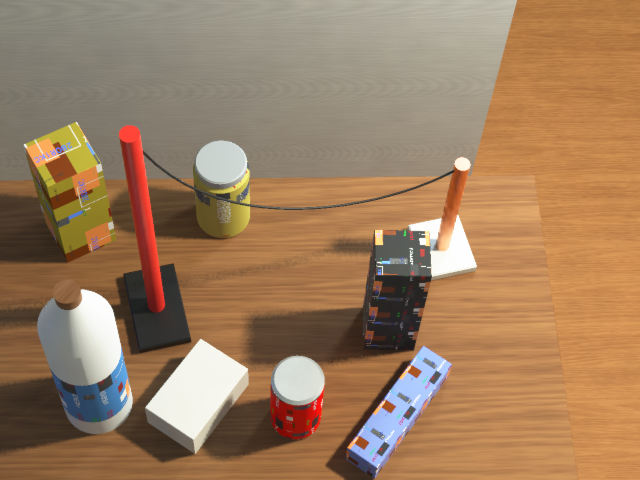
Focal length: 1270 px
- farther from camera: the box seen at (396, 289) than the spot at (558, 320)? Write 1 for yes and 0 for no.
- 0
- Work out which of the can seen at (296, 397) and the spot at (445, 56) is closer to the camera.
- The can seen at (296, 397)
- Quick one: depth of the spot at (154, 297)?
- 1.67 m
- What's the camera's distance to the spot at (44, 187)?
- 1.61 m
